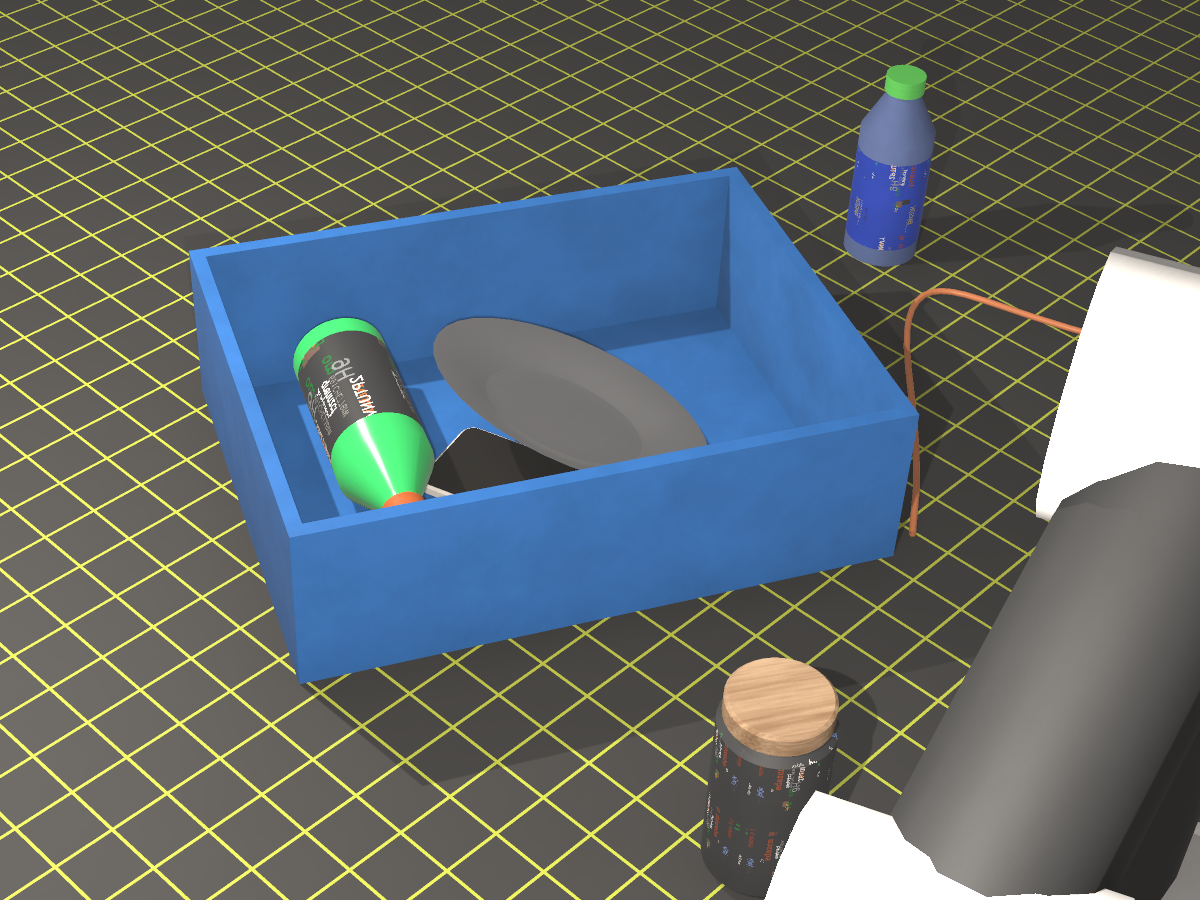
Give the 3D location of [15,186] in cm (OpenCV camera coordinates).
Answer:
(-47.0, -21.2, 166.0)

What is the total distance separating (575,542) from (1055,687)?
0.62 meters

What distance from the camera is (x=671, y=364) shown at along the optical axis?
1513 millimetres

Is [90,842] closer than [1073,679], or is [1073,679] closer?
[1073,679]

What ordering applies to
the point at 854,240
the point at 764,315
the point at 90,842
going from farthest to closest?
the point at 854,240 → the point at 764,315 → the point at 90,842

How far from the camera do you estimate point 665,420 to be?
4.779ft

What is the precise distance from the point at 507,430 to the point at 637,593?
135 millimetres

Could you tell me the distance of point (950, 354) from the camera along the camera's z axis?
154.3cm

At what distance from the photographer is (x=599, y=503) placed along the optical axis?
49.01 inches

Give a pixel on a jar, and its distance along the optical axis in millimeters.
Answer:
[765, 767], 1073 millimeters

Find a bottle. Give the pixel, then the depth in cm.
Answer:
(363,414), 135.0 cm

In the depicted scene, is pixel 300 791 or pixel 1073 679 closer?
pixel 1073 679

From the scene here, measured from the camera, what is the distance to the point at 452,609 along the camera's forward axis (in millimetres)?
1259

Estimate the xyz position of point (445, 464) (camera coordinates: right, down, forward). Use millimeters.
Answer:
(-105, 10, 1402)

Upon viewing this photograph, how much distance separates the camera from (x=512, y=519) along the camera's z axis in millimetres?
1228

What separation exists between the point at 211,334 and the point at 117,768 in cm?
30.6

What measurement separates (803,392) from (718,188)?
172mm

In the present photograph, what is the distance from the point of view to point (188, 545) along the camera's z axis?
4.411 ft

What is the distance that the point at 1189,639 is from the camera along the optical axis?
26.18 inches
